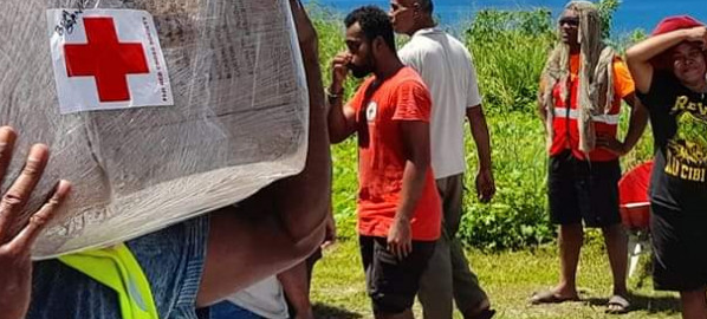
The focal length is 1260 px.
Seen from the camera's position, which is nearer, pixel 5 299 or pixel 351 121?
pixel 5 299

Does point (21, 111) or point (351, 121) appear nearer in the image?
point (21, 111)

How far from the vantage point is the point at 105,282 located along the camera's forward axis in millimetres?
1543

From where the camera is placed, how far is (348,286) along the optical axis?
7.52 meters

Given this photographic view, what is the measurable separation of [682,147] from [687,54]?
1.18 feet

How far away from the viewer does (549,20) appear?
54.8 ft

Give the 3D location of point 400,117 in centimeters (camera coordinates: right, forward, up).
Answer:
(18, 480, 16)

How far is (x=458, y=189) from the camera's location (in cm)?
598

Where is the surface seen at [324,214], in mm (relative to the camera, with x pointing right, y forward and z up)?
(-42, 1842, -80)

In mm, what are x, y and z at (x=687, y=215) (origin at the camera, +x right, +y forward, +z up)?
(1302, 4873, -219)

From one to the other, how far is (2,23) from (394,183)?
361cm

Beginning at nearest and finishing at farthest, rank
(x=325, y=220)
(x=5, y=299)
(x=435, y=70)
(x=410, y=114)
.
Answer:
(x=5, y=299)
(x=325, y=220)
(x=410, y=114)
(x=435, y=70)

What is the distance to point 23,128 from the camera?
1.40m

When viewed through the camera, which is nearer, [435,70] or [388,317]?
[388,317]

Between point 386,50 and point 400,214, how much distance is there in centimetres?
65

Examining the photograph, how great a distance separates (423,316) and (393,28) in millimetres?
1676

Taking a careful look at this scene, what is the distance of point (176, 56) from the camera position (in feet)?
4.85

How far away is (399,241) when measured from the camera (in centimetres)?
488

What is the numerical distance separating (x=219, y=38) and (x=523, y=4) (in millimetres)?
16302

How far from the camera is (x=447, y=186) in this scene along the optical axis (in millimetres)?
5919

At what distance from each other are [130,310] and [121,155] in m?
0.23

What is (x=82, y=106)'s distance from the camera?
4.59 feet

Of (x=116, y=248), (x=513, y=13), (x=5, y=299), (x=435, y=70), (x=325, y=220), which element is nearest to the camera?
(x=5, y=299)
